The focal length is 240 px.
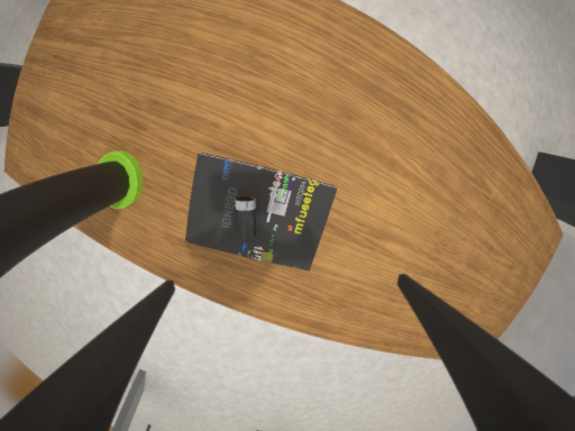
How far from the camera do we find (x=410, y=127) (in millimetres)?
309

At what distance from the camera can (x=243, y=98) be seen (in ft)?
0.956

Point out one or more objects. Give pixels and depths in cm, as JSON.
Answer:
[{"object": "book", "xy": [277, 211], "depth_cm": 32.3}]

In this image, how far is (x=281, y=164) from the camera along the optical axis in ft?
1.057

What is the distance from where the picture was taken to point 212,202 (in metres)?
0.316

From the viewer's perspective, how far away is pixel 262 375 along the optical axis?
1.331 meters

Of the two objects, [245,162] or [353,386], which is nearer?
[245,162]

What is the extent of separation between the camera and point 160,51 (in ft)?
0.848

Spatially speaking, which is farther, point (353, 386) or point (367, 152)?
point (353, 386)

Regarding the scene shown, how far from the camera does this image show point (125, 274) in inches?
41.69

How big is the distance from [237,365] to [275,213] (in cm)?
138.7

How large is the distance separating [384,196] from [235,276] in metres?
0.267

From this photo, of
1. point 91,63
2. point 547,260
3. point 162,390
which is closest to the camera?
point 91,63

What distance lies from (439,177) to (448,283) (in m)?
0.230

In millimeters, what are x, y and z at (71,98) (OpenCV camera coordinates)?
(-380, -206, 262)

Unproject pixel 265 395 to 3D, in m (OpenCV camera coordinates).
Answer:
(-0.162, 1.336, 1.425)

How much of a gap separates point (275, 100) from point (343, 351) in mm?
1439

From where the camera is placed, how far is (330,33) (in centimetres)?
26.4
